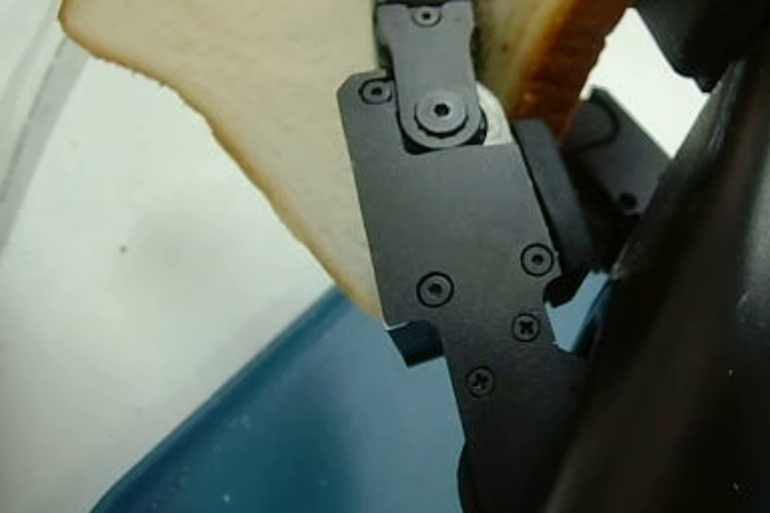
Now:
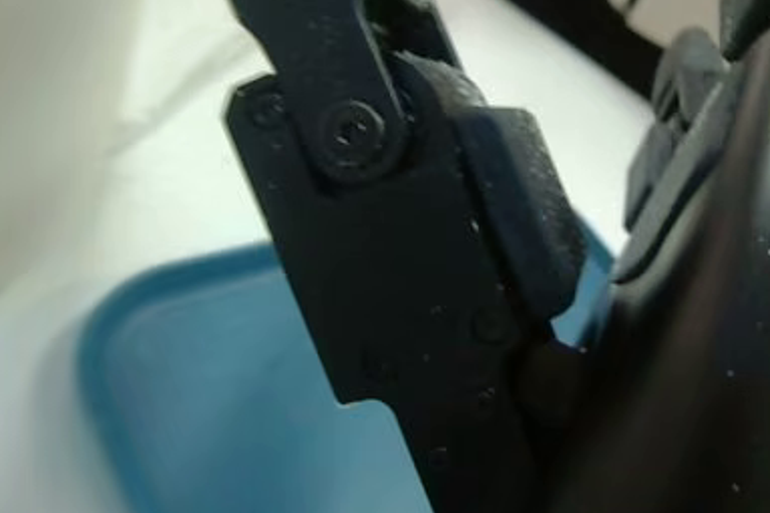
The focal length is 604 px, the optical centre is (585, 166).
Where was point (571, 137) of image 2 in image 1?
hidden
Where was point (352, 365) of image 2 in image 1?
on the gripper
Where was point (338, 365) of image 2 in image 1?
on the gripper
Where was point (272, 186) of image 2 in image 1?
on the gripper
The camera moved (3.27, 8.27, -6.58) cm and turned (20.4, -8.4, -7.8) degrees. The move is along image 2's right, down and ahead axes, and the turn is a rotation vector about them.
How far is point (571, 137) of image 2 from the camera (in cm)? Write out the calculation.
Match in image 1: hidden, so can't triangulate
Depth ≈ 44.2 cm
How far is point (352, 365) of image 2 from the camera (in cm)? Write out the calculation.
Match in image 1: it moves with the camera, so can't triangulate
Depth ≈ 7.3 cm
